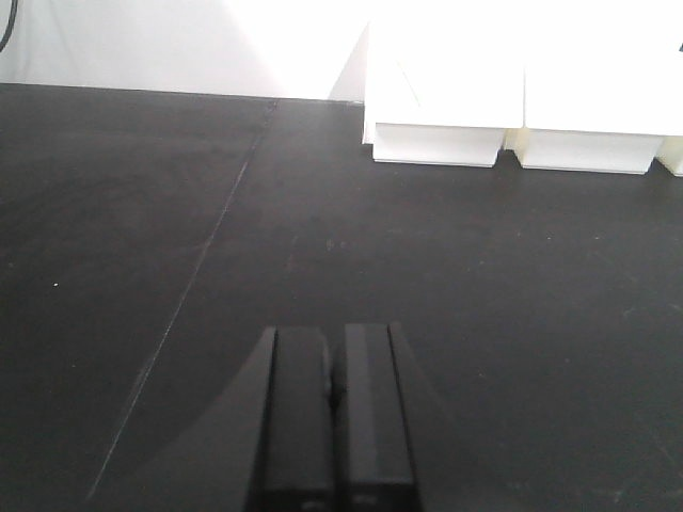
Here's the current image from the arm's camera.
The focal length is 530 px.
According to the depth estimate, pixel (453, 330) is 35 centimeters from the camera.
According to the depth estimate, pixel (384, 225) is 45 centimeters from the camera.
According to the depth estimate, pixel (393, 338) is 11 centimeters from the camera.
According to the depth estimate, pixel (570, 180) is 54 centimeters from the camera.
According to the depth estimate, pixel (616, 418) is 29 centimeters from the camera.
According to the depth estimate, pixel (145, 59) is 73 centimeters from the camera.
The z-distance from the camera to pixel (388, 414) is 9 centimeters.
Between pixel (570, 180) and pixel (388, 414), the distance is 52 centimeters.
